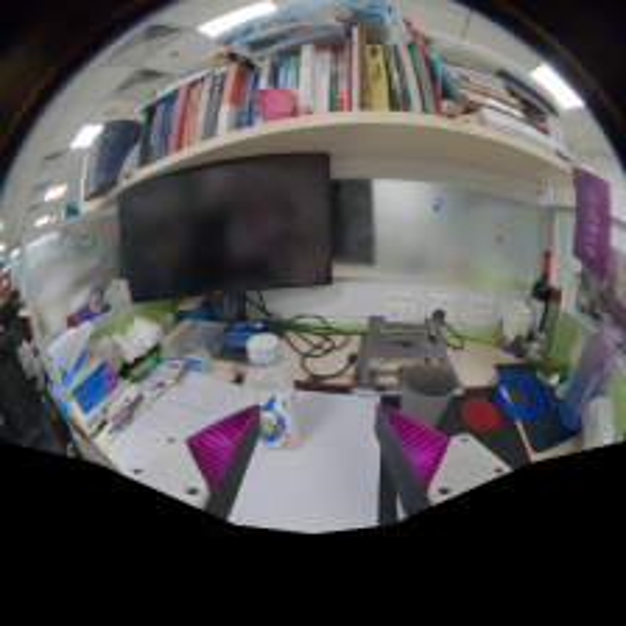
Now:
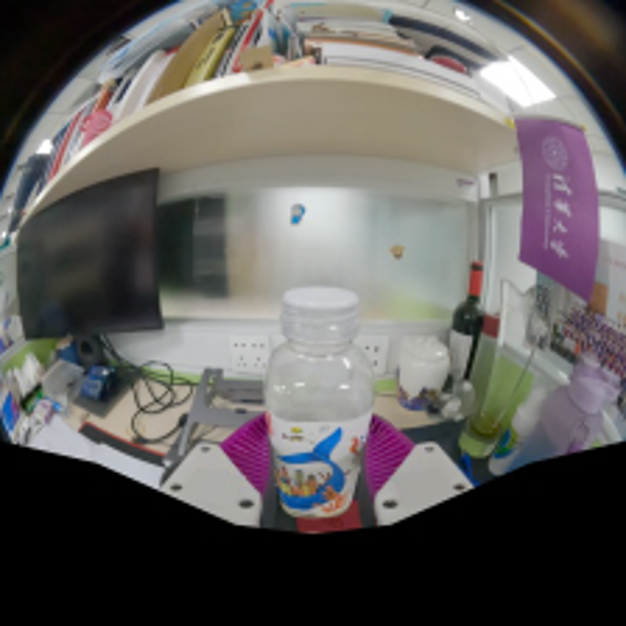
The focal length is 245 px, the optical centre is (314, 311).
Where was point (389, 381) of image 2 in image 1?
[492, 332]
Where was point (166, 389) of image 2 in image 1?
[322, 338]
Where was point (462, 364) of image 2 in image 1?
[537, 322]
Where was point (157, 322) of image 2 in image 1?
[328, 279]
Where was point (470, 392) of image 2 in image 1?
[544, 340]
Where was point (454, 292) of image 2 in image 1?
[531, 270]
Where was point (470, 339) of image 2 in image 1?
[543, 304]
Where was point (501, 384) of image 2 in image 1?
[561, 333]
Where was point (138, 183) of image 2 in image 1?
[308, 162]
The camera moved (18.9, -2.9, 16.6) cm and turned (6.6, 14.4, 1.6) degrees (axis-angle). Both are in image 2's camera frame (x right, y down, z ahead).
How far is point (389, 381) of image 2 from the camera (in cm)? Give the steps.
Match in image 1: (492, 332)
Lens distortion: too large to triangulate
Depth by eye ≈ 48.9 cm
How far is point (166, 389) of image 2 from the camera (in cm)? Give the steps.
Match in image 1: (322, 338)
Lens distortion: too large to triangulate
Depth by eye ≈ 45.6 cm
